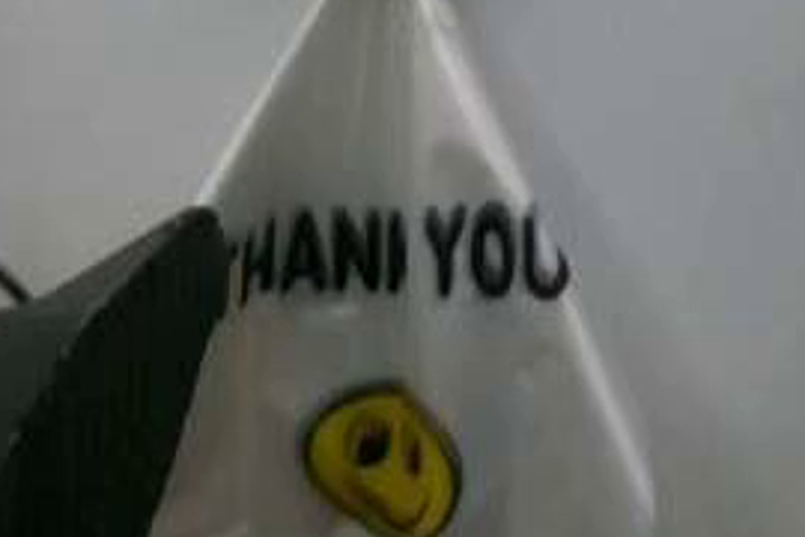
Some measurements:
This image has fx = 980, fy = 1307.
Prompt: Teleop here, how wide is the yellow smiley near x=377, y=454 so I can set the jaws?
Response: roughly 87 millimetres

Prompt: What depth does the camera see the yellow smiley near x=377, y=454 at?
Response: roughly 528 millimetres

